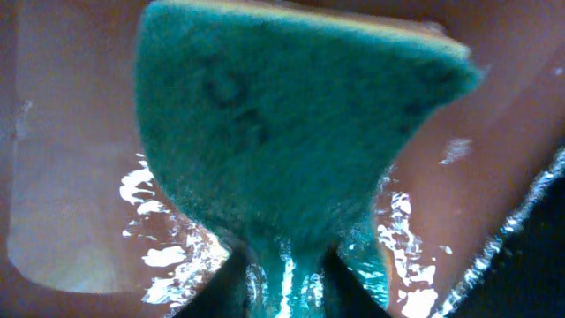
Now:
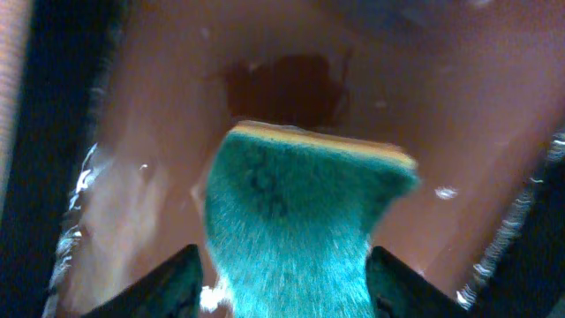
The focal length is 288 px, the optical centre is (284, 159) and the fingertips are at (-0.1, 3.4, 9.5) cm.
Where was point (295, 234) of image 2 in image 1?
[286, 174]
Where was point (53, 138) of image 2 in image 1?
out of view
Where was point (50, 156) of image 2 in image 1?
out of view
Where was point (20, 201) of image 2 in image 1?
out of view
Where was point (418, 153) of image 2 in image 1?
[462, 36]
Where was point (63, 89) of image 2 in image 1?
out of view
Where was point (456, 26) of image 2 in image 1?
out of view
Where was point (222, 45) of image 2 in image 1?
out of view
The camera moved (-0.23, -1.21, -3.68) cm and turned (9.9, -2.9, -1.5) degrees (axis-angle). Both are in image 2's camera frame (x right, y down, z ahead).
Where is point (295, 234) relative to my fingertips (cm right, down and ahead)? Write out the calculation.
Same point in image 1: (286, 174)
Lens distortion: small
Corrected for the turn = (286, 174) rotated by (-9.9, 2.9, 1.5) degrees = (300, 225)
Parallax in y = 225 − 234 = -9 px, too small to triangulate
Depth by eye ≈ 9.5 cm
Right of the camera = (x − centre x) × depth ÷ focal length = (295 − 284) × 9.5 ÷ 288 = 0.4 cm
Down from the camera = (y − centre y) × depth ÷ focal length = (234 − 159) × 9.5 ÷ 288 = 2.5 cm
From the fingertips = (right, down, depth) − fingertips = (0.4, 2.5, 9.5) − (-0.1, 3.4, 9.5) = (0.5, -0.9, 0.0) cm
Between the fingers? yes
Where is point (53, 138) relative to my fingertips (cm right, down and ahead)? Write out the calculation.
Same point in image 1: out of view, so can't triangulate
Depth by eye ≈ 9.6 cm
Right of the camera ≈ -7.9 cm
Down from the camera ≈ -0.7 cm
From the fingertips = (right, down, depth) − fingertips = (-7.9, -0.7, 9.6) − (-0.1, 3.4, 9.5) = (-7.8, -4.1, 0.1) cm
Between the fingers? no
